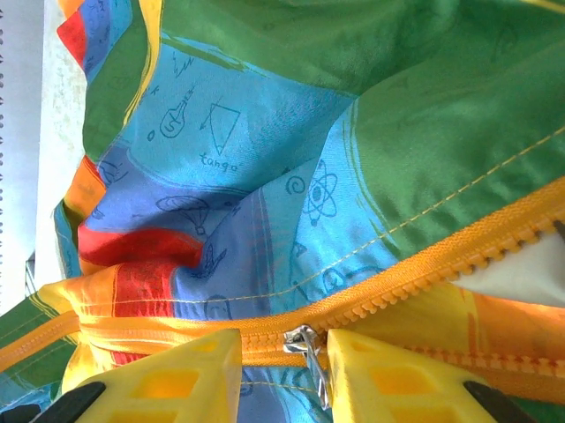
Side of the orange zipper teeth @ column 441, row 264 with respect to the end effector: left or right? right
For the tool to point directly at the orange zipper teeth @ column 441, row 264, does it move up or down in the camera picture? up
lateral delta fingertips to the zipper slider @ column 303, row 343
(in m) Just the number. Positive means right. 0.005
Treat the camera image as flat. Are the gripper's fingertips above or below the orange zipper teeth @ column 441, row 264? below
